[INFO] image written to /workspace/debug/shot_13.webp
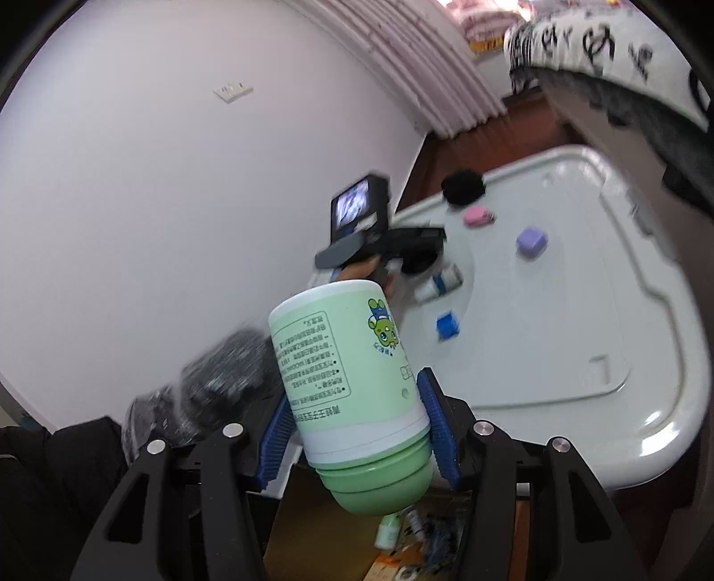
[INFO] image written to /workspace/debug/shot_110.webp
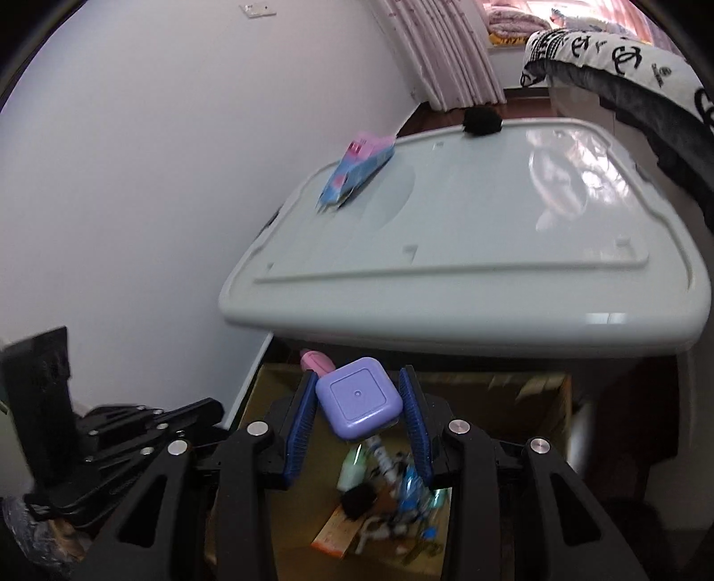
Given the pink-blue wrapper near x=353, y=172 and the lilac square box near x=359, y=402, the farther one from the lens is the pink-blue wrapper.
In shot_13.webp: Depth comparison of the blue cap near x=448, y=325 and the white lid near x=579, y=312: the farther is the blue cap.
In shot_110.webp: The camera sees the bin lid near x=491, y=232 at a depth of 24 centimetres.
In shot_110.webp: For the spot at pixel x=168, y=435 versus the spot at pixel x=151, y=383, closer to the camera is the spot at pixel x=168, y=435.
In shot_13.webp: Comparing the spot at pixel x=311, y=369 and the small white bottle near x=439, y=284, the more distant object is the small white bottle near x=439, y=284.
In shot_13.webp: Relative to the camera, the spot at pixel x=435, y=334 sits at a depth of 32 centimetres.
